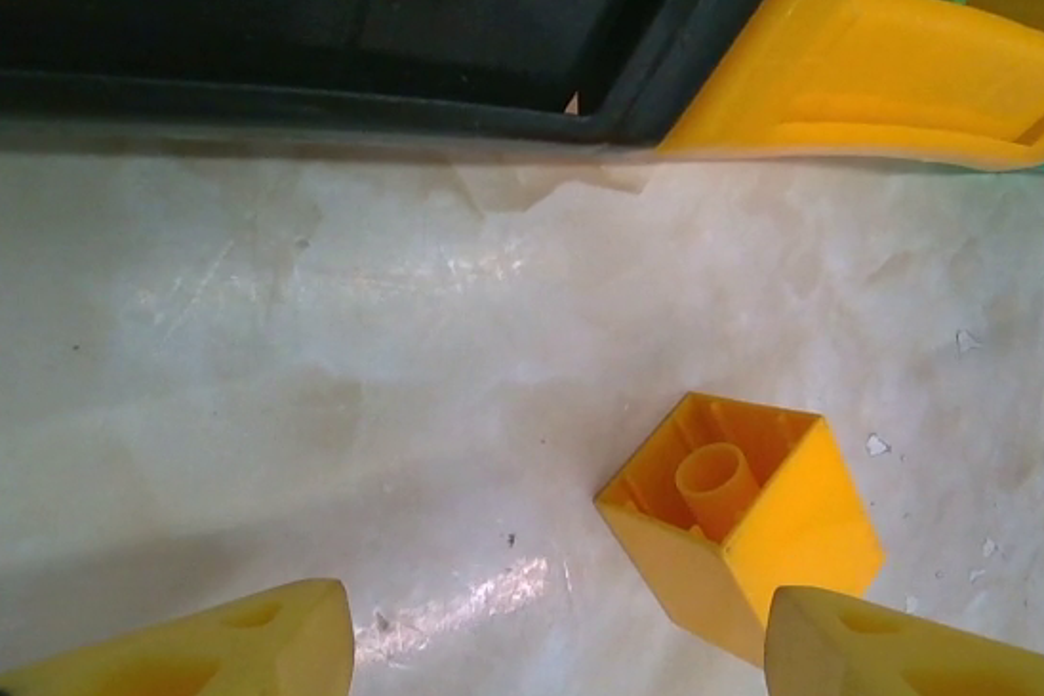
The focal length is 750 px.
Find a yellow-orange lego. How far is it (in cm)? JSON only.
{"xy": [738, 504], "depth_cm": 12.4}
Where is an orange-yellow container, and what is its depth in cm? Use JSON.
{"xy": [846, 65], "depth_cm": 10.8}
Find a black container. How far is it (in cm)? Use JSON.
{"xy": [296, 8], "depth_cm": 6.7}
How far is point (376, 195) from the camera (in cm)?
11.1
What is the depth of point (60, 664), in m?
0.069
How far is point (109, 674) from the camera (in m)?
0.069
